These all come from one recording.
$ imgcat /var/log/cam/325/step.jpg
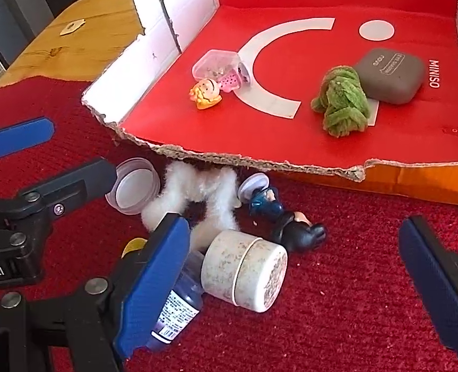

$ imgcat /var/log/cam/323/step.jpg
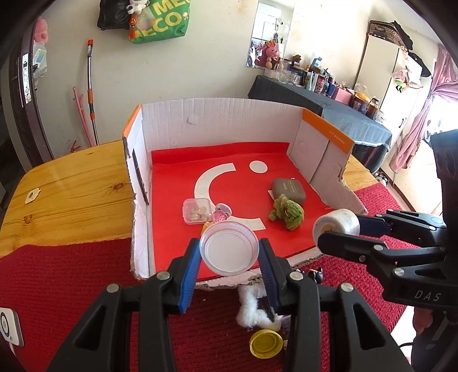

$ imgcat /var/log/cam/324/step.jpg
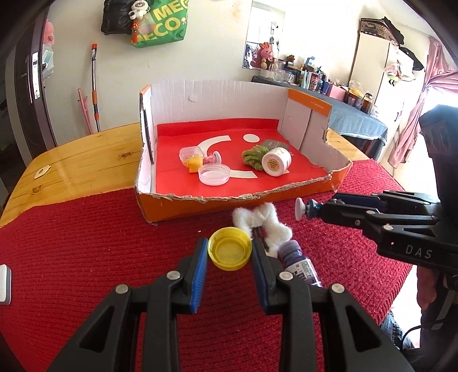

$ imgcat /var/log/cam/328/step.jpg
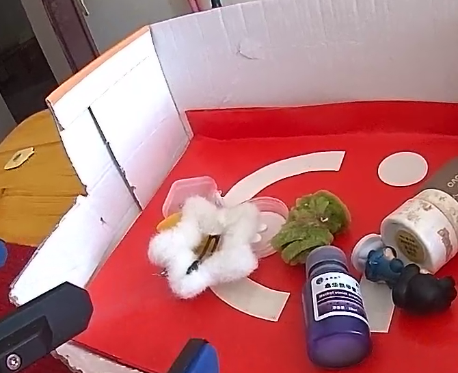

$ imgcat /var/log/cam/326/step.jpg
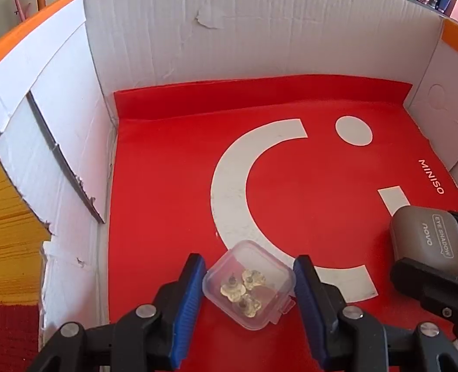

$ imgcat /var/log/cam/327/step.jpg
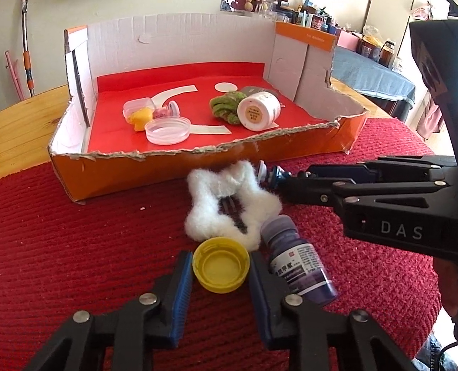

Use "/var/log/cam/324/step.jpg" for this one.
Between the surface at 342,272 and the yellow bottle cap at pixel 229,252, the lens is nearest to the yellow bottle cap at pixel 229,252.
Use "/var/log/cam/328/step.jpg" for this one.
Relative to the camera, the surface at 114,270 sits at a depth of 27.2 cm.
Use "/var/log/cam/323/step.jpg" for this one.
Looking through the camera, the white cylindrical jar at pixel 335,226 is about 11.5 cm away.
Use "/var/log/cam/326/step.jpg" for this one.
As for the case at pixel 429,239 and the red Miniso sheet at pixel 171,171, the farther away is the red Miniso sheet.
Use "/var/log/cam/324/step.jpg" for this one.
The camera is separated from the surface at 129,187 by 21.5 cm.
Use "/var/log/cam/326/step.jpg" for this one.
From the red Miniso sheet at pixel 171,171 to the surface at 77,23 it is 10.8 cm.
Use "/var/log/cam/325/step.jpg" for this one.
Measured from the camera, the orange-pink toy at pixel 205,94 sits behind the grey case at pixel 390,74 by 4.2 cm.
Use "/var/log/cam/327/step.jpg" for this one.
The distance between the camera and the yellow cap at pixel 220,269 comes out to 11.7 cm.
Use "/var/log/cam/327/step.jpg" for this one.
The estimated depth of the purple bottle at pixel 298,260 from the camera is 10.6 cm.
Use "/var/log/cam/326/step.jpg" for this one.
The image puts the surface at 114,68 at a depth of 15.4 cm.
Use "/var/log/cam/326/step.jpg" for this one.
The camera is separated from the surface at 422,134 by 19.4 cm.
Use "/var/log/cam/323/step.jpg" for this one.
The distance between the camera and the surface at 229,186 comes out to 26.2 cm.
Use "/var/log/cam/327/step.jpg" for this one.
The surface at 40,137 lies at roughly 20.3 cm from the camera.
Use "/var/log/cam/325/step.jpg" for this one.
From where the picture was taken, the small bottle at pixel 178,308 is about 15.3 cm away.
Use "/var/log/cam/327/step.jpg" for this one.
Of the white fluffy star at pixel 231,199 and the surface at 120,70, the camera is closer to the white fluffy star at pixel 231,199.
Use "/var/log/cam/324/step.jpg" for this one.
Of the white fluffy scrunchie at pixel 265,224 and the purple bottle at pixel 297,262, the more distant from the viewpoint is the white fluffy scrunchie.
